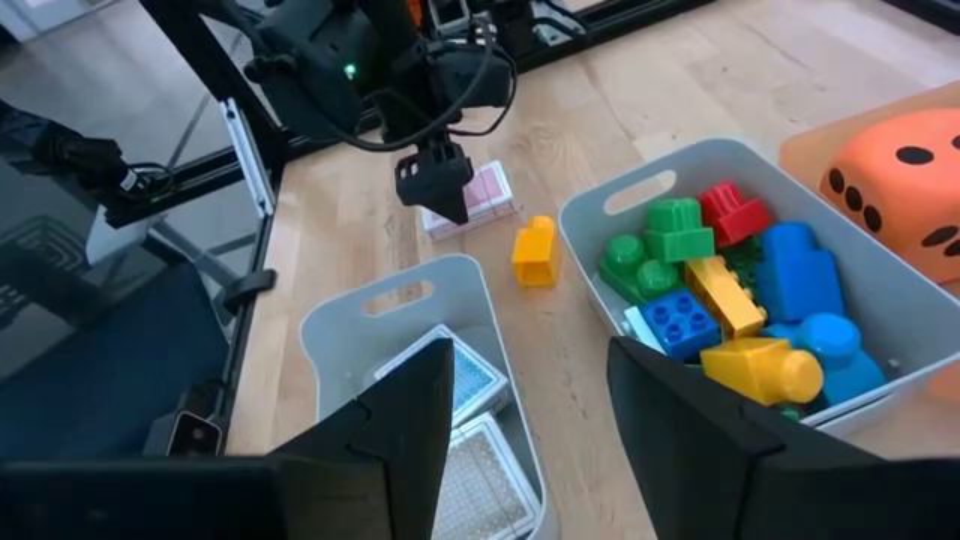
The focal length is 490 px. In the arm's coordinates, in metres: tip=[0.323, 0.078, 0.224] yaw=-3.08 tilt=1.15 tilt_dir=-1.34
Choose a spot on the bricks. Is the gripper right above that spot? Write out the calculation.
Bricks: pixel (705, 293)
Spot straight below the gripper: below the picture
Error right in the picture: about 0.076 m
Error up in the picture: about 0.150 m
Picture right, in the arm's axes = (cos(yaw), sin(yaw)) = (cos(-3.08), sin(-3.08)) = (-0.998, -0.062)
Picture up, in the arm's axes = (-sin(yaw), cos(yaw)) = (0.062, -0.998)
Move = error right * picture right + error up * picture up = 0.076 * (-0.998, -0.062) + 0.150 * (0.062, -0.998) = (-0.067, -0.154) m
Goal = tip + move = (0.323, 0.078) + (-0.067, -0.154) = (0.256, -0.076) m
Length of the move = sqrt((-0.067)^2 + (-0.154)^2) = 0.168 m
Lined up (within 0.02 m)? 0.168 >= 0.02, so no
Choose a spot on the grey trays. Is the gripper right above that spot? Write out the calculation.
Grey trays: pixel (705, 180)
Spot straight below the gripper: below the picture
Error right in the picture: about 0.102 m
Error up in the picture: about 0.232 m
Picture right, in the arm's axes = (cos(yaw), sin(yaw)) = (cos(-3.08), sin(-3.08)) = (-0.998, -0.062)
Picture up, in the arm's axes = (-sin(yaw), cos(yaw)) = (0.062, -0.998)
Move = error right * picture right + error up * picture up = 0.102 * (-0.998, -0.062) + 0.232 * (0.062, -0.998) = (-0.087, -0.238) m
Goal = tip + move = (0.323, 0.078) + (-0.087, -0.238) = (0.236, -0.160) m
Length of the move = sqrt((-0.087)^2 + (-0.238)^2) = 0.253 m
Lined up (within 0.02 m)? 0.253 >= 0.02, so no
